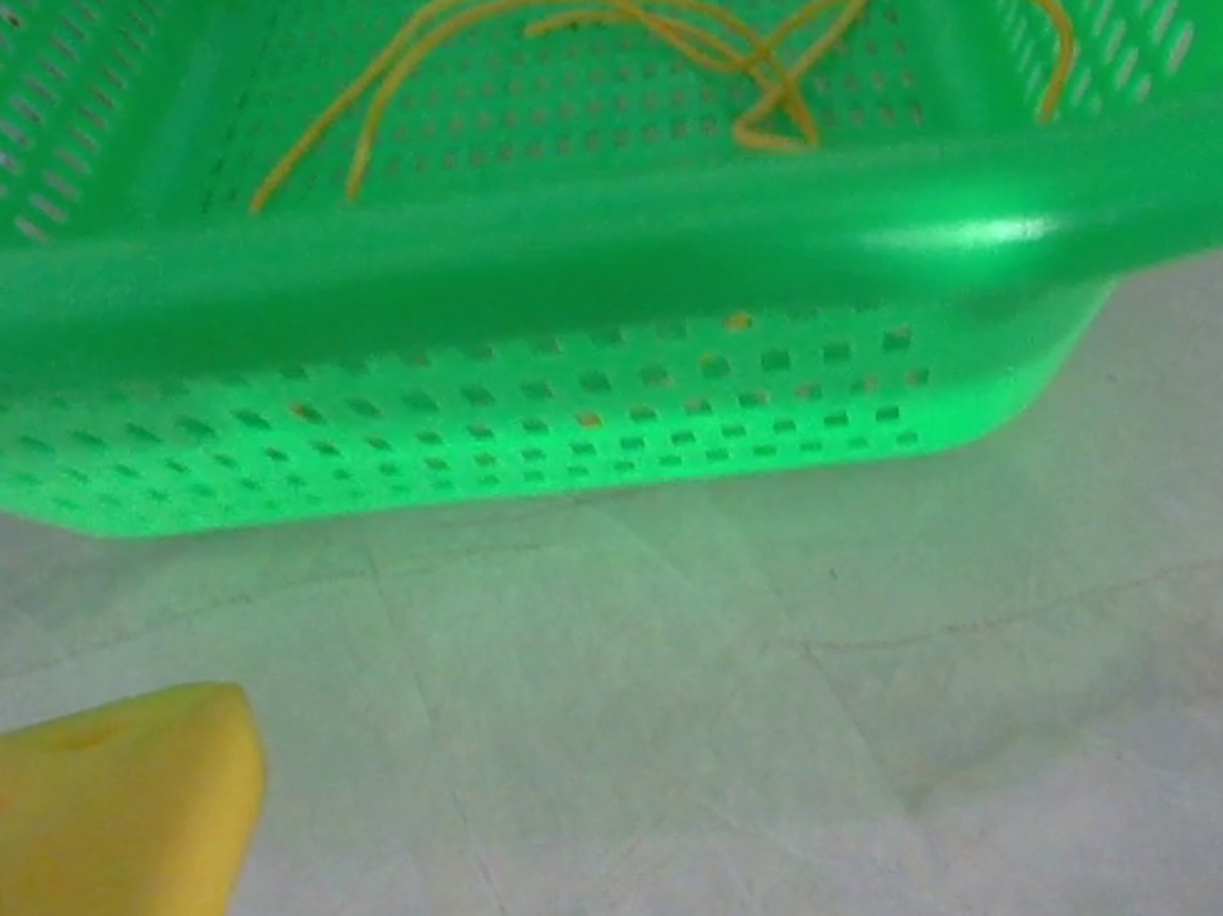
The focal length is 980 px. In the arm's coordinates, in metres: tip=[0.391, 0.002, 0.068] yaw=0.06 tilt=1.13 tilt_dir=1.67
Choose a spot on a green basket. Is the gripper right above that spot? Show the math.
Green basket: pixel (697, 245)
Spot straight below the gripper: (785, 859)
Offset right in the picture ≈ 0.000 m
Offset up in the picture ≈ 0.023 m
Picture right, in the arm's axes = (cos(yaw), sin(yaw)) = (cos(0.06), sin(0.06)) = (0.998, 0.060)
Picture up, in the arm's axes = (-sin(yaw), cos(yaw)) = (-0.060, 0.998)
Move = offset right · picture right + offset up · picture up = 0.000 · (0.998, 0.060) + 0.023 · (-0.060, 0.998) = (-0.001, 0.023) m
New position = tip + move = (0.391, 0.002) + (-0.001, 0.023) = (0.390, 0.025) m
Length of the move = √((-0.001)² + 0.023²) = 0.023 m
Lined up (within 0.02 m)? 0.023 ≥ 0.02, so no
